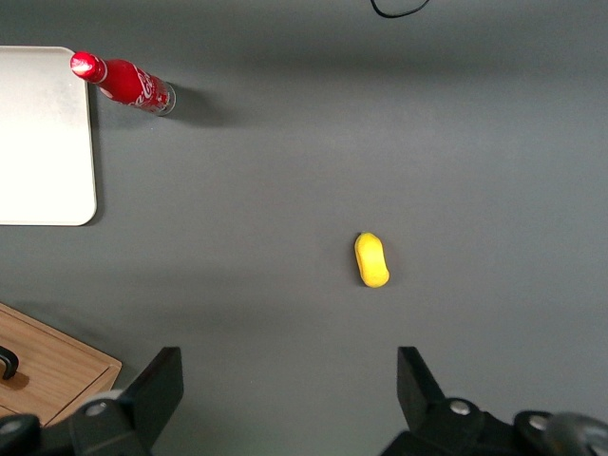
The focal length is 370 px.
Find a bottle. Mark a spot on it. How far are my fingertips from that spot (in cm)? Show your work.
Where the fingertips would meet: at (285, 354), depth ≈ 15.5 cm
Bottle: at (123, 83), depth ≈ 42.1 cm
Forward = object depth - fingertip depth = 42.1 - 15.5 = 26.6 cm
Right of the fingertips ≈ -20.4 cm
Down from the fingertips ≈ -22.2 cm
Distance = √(forward² + right² + down²) = √(26.6² + (-20.4)² + (-22.2)²) = 40.2 cm
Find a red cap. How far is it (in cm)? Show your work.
Position in the image: (87, 66)
Edges: (83, 78), (93, 55)
Span in the image = √((93 - 83)² + (78 - 55)²) = 25 px
Actual span ≈ 2.7 cm
Distance = focal length × actual span / span in the image = 370 × 2.7 / 25 = 40.0 cm
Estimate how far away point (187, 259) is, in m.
0.595
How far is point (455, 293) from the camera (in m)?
0.602
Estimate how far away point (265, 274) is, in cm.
59.8
